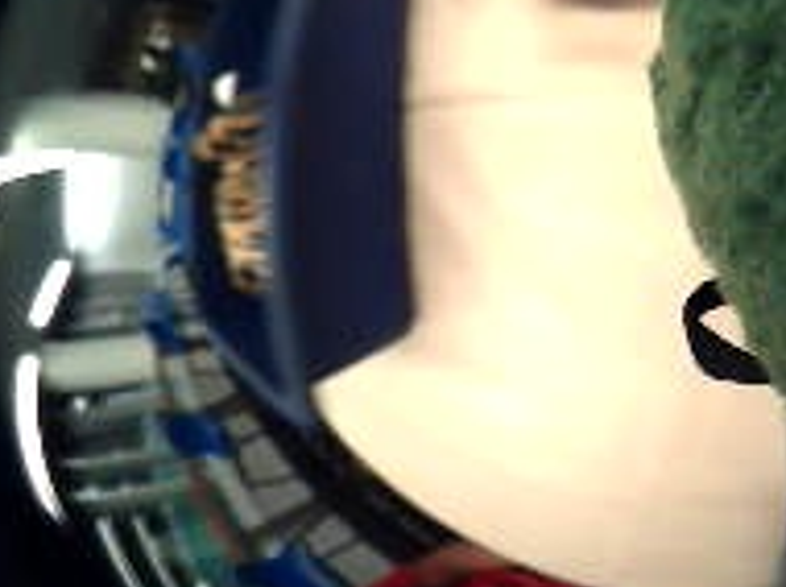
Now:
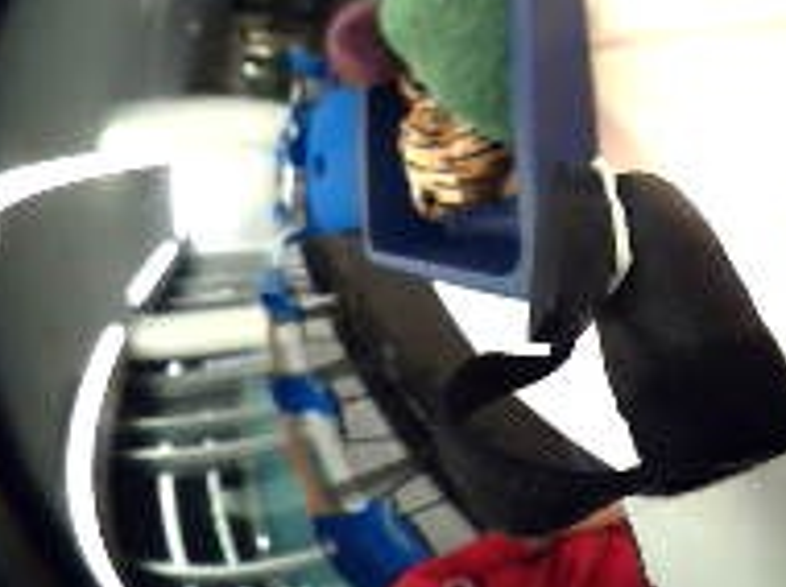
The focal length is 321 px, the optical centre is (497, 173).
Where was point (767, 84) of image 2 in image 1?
[604, 174]
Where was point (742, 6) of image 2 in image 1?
[586, 70]
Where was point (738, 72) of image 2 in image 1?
[570, 156]
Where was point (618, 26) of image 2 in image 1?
[445, 83]
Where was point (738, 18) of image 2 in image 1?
[579, 86]
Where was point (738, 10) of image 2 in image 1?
[580, 76]
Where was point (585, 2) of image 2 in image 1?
[414, 51]
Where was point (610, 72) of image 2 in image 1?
[425, 134]
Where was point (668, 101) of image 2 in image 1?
[486, 183]
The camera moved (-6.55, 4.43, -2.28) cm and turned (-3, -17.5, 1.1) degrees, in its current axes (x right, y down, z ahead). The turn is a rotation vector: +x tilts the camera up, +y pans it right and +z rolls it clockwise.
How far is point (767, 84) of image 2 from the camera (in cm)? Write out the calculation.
In image 1: (604, 174)
Lens distortion: too large to triangulate
Estimated depth ≈ 14.9 cm
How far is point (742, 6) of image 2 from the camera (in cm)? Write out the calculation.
In image 1: (586, 70)
Lens distortion: too large to triangulate
Estimated depth ≈ 15.5 cm
